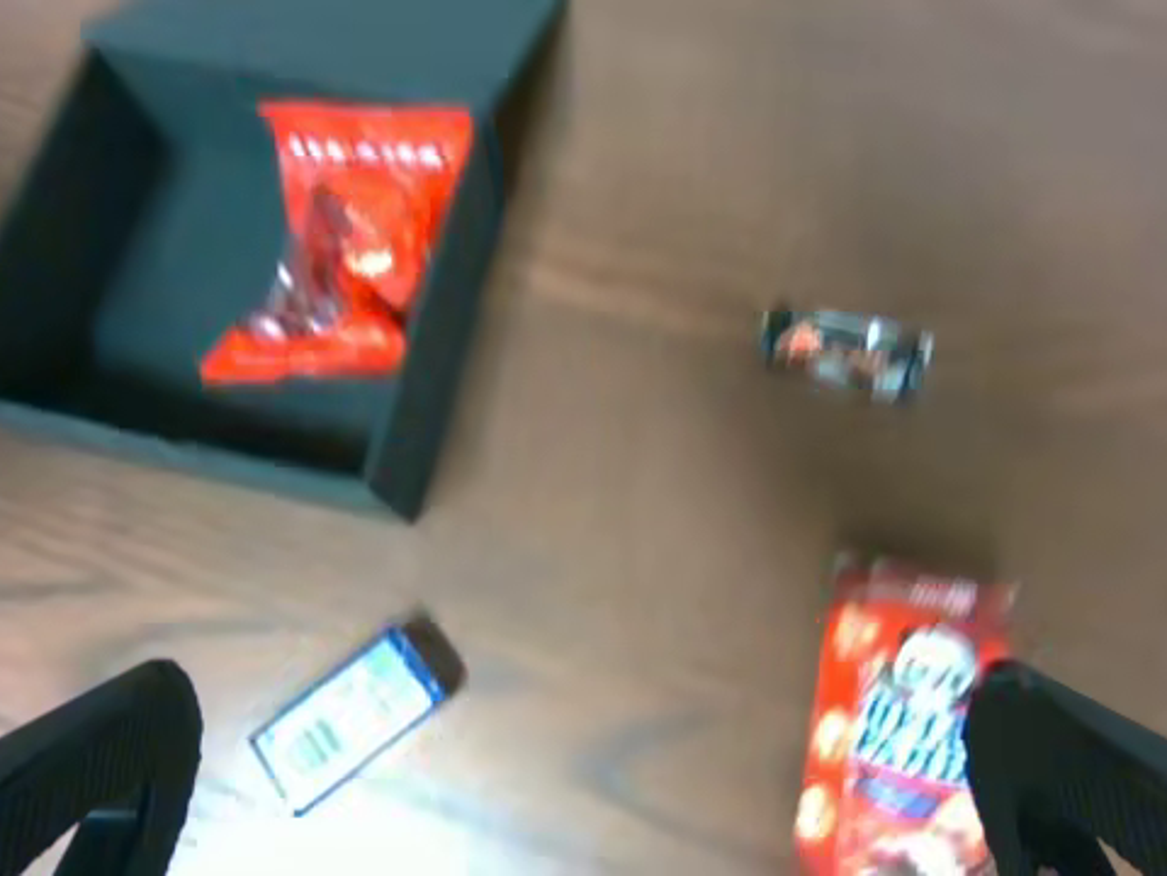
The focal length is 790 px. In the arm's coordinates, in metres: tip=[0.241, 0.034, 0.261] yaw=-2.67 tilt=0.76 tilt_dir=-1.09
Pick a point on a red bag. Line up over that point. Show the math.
Red bag: at (373, 159)
Spot straight below the gripper: (587, 709)
Gap right in the image ≈ -0.103 m
Gap up in the image ≈ 0.248 m
Image right, in the arm's axes = (cos(yaw), sin(yaw)) = (cos(-2.67), sin(-2.67)) = (-0.891, -0.454)
Image up, in the arm's axes = (-sin(yaw), cos(yaw)) = (0.454, -0.891)
Move = gap right × image right + gap up × image up = -0.103 × (-0.891, -0.454) + 0.248 × (0.454, -0.891) = (0.204, -0.174) m
Target = tip + move = (0.241, 0.034) + (0.204, -0.174) = (0.445, -0.140) m
Length of the move = √(0.204² + (-0.174)²) = 0.268 m
Lined up already (within 0.02 m)? 0.268 ≥ 0.02, so no
